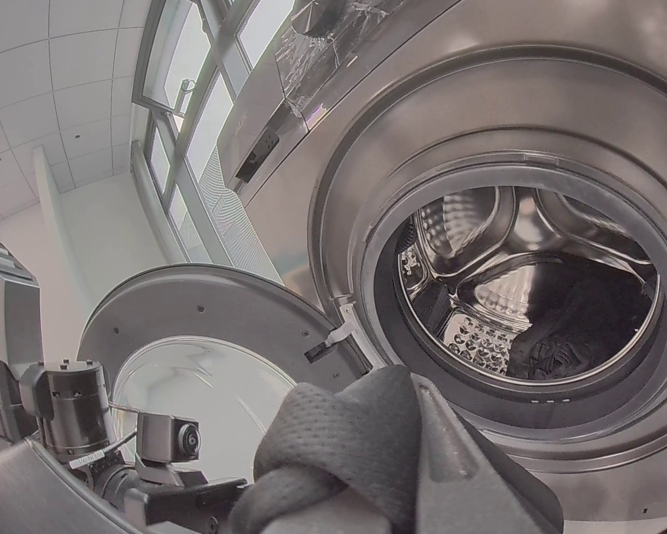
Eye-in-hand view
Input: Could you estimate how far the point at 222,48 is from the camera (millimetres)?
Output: The point at 222,48 sits about 1310mm away.
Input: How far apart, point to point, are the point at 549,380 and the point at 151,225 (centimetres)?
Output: Somewhere around 419.1cm.
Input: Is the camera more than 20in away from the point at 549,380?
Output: No.
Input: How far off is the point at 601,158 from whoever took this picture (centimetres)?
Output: I'd say 10.1cm.
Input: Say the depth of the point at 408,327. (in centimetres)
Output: That's 35.5cm.
